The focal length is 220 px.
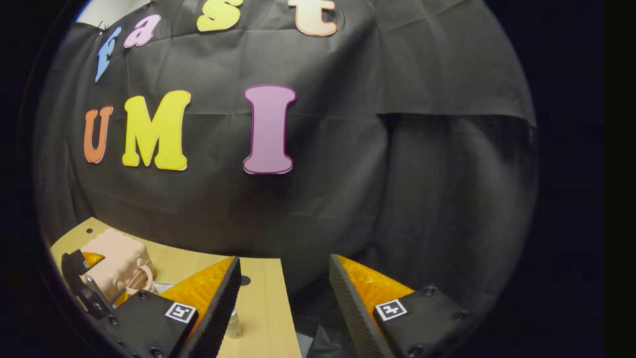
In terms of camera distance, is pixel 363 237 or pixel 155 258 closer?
pixel 155 258

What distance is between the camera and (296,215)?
79.2 centimetres

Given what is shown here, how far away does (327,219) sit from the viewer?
0.831 m

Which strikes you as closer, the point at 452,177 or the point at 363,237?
the point at 452,177

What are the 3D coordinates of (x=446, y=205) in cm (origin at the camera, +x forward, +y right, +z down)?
(62.1, 42.7, 9.3)

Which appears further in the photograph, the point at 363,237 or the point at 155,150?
the point at 363,237

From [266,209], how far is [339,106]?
0.502m

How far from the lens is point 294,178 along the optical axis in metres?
0.762

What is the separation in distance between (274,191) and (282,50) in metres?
0.585

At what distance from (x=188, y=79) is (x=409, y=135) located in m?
0.840

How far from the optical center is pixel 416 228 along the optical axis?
0.722 m

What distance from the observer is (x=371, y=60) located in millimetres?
767

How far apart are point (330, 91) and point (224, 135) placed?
1.364 ft

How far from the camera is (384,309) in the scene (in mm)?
73

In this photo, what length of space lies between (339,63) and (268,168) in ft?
1.705

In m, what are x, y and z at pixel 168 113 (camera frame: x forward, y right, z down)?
(0.603, -0.518, -0.270)

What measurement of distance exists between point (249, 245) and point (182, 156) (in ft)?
1.488

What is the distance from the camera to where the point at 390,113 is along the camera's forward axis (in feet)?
2.696

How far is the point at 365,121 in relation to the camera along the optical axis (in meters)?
0.800

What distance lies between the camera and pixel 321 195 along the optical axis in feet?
2.641

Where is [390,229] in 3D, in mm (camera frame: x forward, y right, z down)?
(824, 300, 226)
